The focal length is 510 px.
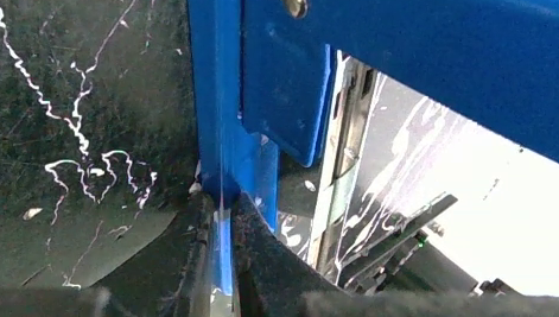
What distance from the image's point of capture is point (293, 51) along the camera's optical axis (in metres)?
0.10

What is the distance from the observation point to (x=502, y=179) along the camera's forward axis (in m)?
0.67

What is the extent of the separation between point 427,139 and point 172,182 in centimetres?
20.1

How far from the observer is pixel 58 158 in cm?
9.6

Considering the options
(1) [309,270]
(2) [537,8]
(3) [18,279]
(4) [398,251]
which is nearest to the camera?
(2) [537,8]

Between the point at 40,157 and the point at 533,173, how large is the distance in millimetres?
654

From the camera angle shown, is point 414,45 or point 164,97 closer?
point 414,45

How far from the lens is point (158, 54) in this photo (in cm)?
9.9

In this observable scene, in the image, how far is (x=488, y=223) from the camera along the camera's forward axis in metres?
0.69

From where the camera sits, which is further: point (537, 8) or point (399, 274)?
point (399, 274)

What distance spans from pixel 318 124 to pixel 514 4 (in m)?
0.05

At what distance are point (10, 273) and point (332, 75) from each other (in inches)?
3.16

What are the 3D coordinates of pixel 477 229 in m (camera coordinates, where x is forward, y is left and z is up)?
(0.702, -0.256, -0.092)

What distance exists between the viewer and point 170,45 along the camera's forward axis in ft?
0.33

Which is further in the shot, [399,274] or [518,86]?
[399,274]

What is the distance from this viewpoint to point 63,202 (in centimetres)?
10.5

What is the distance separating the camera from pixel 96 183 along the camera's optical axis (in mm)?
109

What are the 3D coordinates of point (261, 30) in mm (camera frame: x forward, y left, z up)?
(100, 4, 25)

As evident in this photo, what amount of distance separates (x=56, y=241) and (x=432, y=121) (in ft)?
0.72

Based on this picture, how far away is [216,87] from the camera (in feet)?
0.35

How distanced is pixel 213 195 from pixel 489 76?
82 mm

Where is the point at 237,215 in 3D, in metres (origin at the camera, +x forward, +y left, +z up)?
(0.119, 0.010, -0.013)

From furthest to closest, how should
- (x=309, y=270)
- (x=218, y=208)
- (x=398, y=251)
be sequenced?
1. (x=398, y=251)
2. (x=218, y=208)
3. (x=309, y=270)
